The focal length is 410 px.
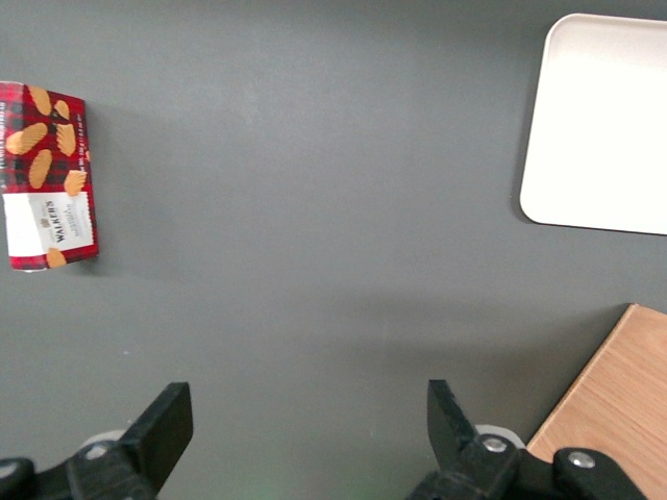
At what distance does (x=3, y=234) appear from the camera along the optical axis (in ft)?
1.882

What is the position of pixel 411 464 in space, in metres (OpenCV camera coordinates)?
(0.117, 0.327, 0.630)

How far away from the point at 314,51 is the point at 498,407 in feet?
1.898

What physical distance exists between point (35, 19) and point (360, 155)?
0.456 m

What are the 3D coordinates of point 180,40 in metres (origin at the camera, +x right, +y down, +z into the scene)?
(-0.204, -0.283, 0.527)

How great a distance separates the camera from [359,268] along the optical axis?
0.577 meters

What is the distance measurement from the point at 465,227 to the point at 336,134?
22.1 cm

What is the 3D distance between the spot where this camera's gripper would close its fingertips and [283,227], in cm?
41.9

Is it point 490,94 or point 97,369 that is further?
point 97,369

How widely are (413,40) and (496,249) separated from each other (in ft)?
1.000

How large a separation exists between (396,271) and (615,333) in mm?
327

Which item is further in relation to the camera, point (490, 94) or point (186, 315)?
point (186, 315)

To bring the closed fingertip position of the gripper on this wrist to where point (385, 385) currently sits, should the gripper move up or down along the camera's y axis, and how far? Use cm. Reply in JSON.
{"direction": "down", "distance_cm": 14.4}

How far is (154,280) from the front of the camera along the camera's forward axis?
0.582 m

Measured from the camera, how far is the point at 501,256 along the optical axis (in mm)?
573

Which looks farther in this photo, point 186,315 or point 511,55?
point 186,315

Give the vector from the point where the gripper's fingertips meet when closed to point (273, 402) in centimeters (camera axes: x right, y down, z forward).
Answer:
(-8.3, 17.1, 44.9)

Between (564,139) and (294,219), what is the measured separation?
383 mm

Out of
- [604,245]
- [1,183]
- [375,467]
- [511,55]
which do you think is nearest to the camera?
[1,183]

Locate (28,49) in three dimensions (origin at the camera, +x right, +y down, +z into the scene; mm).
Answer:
(-404, -271, 530)

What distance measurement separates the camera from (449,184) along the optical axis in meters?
0.557

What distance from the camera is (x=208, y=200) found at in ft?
1.845

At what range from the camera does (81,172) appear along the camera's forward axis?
21.15 inches

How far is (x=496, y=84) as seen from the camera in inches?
21.04

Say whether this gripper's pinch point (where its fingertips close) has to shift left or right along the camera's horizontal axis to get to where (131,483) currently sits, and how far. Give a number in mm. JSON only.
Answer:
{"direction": "left", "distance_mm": 31}

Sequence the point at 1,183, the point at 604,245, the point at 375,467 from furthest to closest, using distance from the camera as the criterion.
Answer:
the point at 375,467, the point at 604,245, the point at 1,183

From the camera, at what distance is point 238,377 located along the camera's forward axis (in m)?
0.606
